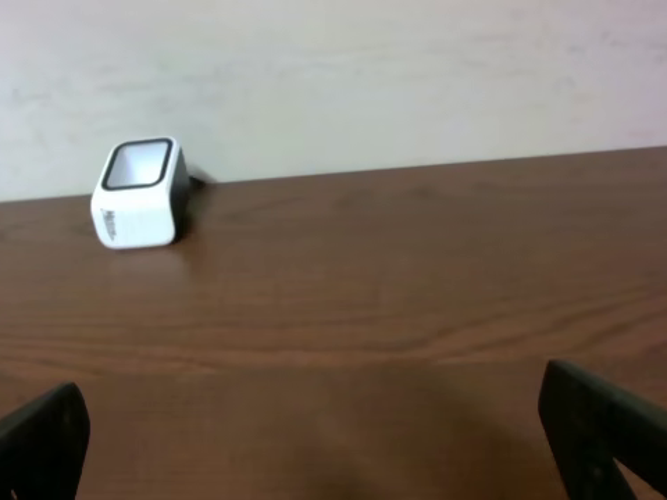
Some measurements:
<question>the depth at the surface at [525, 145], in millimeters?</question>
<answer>approx. 591 millimetres</answer>
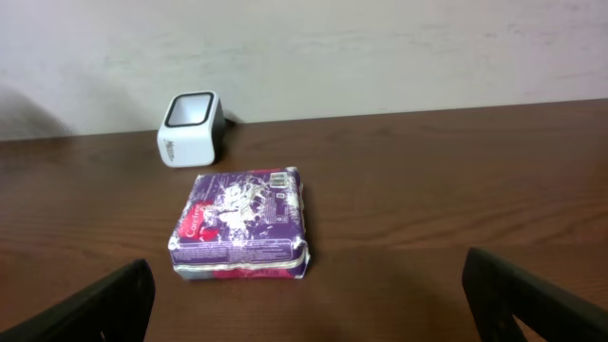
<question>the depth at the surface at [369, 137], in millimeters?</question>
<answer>approx. 526 millimetres</answer>
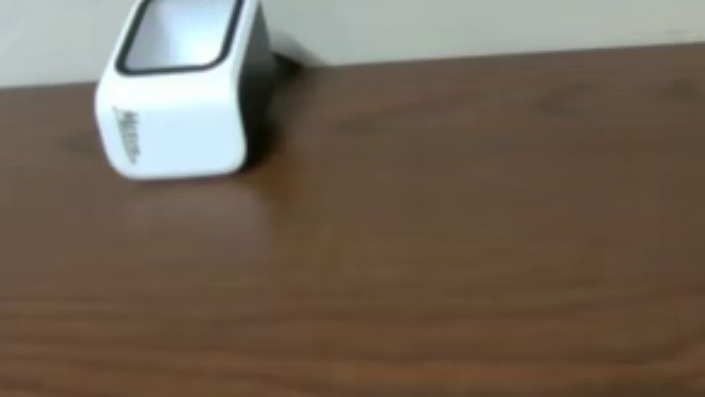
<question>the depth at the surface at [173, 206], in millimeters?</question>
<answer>approx. 497 millimetres</answer>
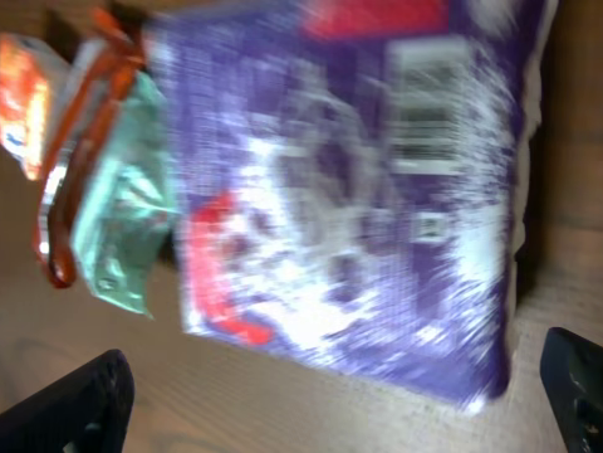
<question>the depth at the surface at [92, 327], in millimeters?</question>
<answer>approx. 335 millimetres</answer>
